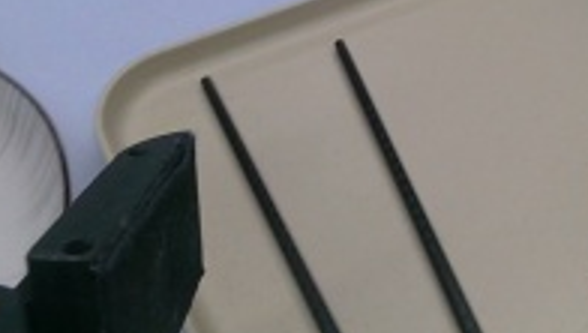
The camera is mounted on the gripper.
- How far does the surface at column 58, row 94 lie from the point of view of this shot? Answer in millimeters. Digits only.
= 260
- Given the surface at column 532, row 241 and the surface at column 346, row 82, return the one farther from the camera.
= surface at column 346, row 82
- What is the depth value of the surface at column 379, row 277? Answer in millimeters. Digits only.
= 205
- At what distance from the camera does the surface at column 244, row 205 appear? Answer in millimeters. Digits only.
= 222
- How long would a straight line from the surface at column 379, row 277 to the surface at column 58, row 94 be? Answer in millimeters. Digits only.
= 145
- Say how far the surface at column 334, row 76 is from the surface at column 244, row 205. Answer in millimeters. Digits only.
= 71
